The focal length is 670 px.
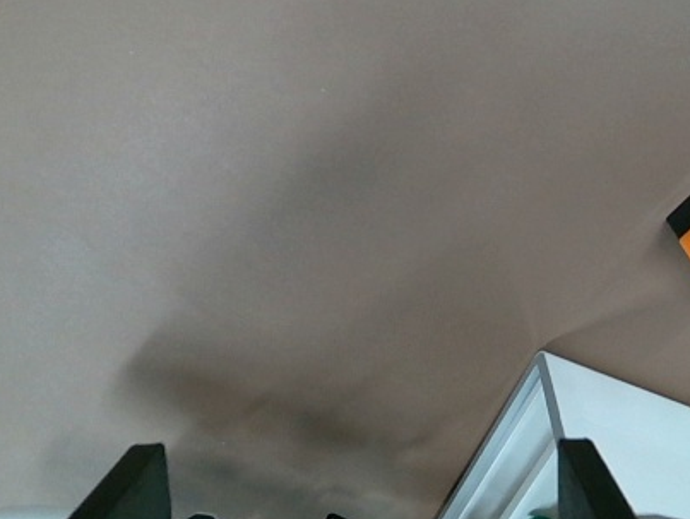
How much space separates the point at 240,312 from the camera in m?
0.54

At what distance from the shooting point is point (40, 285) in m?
0.56

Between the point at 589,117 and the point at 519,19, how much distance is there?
0.08m

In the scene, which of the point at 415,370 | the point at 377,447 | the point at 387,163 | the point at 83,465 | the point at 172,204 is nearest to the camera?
the point at 387,163

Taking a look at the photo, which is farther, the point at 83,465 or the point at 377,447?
the point at 83,465

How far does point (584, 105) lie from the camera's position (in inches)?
16.51

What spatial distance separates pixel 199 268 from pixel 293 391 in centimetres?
13.6

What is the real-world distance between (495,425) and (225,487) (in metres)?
0.26

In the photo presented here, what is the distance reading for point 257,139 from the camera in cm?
46.5

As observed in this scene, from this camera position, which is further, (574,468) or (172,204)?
(172,204)

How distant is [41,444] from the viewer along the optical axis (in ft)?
2.13

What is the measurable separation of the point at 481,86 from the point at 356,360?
24.8cm

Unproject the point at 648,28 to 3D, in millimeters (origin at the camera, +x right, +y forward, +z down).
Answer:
(189, 389, -144)

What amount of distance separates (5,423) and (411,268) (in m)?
0.41

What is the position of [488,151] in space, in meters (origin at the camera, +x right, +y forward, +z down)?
(0.099, 0.445, -0.074)

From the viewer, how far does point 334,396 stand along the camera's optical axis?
57.6cm

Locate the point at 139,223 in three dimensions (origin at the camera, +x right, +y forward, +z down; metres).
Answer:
(-0.153, 0.513, -0.028)

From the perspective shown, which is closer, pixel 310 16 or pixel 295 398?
pixel 310 16

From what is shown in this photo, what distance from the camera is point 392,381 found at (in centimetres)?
56.0

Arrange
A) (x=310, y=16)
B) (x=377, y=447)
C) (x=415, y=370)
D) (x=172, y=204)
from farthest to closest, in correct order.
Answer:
(x=377, y=447) > (x=415, y=370) > (x=172, y=204) > (x=310, y=16)

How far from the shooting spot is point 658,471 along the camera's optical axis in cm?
43.7

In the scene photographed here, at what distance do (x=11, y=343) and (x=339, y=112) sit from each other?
0.35 meters

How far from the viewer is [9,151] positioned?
19.54 inches
